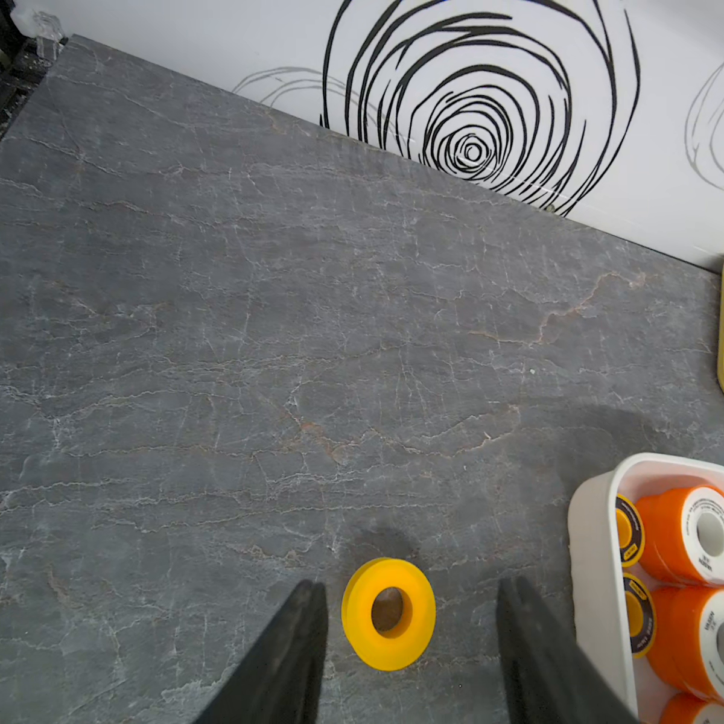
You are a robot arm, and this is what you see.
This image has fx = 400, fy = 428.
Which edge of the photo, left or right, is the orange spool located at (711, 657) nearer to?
right
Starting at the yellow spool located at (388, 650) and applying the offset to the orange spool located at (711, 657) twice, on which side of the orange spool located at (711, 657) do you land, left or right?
right
